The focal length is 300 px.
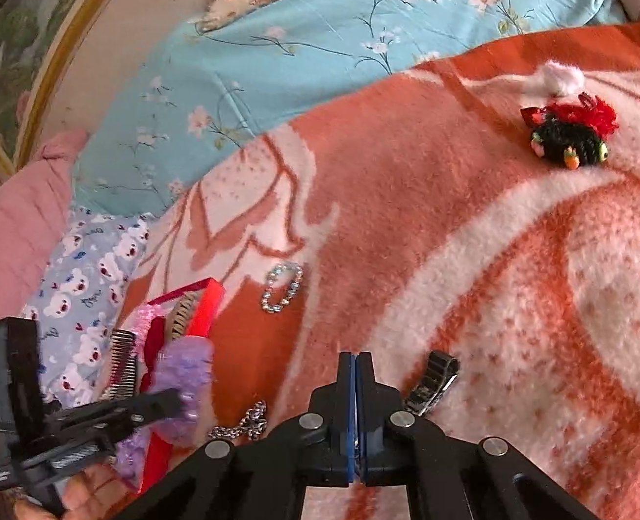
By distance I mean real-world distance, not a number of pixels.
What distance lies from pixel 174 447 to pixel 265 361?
14.7 cm

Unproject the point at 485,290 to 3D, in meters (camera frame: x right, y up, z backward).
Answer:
(0.102, -0.018, -0.166)

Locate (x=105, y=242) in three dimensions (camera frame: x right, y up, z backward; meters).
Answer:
(-0.540, 0.054, -0.617)

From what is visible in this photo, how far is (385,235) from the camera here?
271mm

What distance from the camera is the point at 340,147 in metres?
0.43

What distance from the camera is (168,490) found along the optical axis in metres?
0.05

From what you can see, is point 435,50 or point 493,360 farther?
point 435,50

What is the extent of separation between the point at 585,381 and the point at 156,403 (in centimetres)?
25.4

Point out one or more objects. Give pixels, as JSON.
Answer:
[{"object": "short chain", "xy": [242, 424]}]

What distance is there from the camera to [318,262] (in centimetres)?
32.9

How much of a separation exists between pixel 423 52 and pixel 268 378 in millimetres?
526

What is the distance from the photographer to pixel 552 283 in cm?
13.8

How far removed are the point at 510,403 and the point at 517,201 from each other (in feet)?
0.49

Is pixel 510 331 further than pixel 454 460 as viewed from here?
Yes

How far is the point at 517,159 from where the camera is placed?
213 mm

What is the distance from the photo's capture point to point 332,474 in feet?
0.20

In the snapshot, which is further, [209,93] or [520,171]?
[209,93]

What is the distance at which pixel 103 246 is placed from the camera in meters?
0.61
